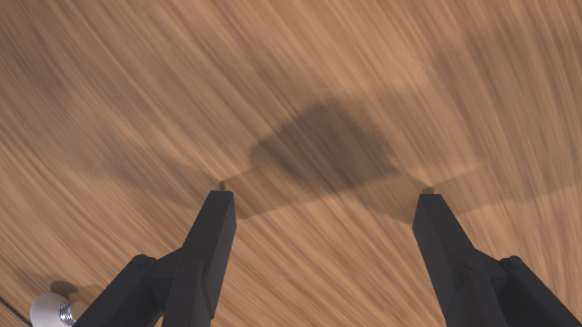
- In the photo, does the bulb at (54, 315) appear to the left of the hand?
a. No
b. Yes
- b. Yes
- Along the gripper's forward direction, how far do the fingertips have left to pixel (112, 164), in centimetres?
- 0.5 cm
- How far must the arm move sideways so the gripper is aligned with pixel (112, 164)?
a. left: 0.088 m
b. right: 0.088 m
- a. left: 0.088 m
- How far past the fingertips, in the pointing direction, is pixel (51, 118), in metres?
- 0.006 m
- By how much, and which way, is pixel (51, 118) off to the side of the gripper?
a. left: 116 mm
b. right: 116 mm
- a. left: 116 mm
